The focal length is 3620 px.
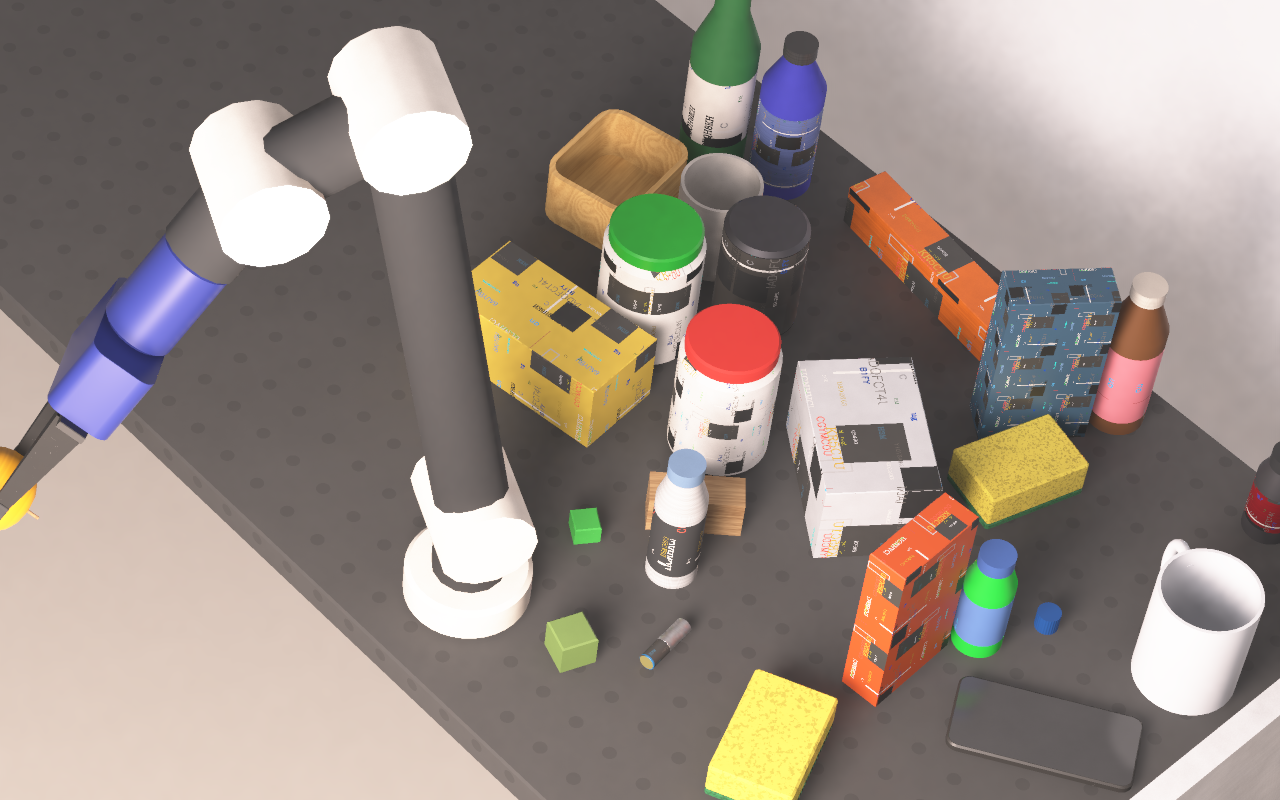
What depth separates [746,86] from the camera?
3.162 metres

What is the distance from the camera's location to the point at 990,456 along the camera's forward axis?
9.845 feet

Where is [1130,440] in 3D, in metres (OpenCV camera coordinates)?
(0.416, 0.034, 3.078)

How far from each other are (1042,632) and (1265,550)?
0.220 meters

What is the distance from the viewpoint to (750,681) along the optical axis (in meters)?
2.830

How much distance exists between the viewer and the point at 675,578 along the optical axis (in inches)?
114.82

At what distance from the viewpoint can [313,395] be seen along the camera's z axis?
3027 mm

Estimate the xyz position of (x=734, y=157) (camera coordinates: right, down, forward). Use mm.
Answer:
(82, -210, 3136)

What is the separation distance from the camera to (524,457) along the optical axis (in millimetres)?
3003

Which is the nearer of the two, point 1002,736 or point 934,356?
point 1002,736

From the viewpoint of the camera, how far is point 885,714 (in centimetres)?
286.2

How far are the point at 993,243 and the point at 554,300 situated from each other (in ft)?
2.369

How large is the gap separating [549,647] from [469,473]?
195 millimetres

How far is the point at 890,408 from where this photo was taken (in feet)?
9.730

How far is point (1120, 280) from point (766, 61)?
1.575 feet

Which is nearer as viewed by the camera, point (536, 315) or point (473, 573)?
point (473, 573)
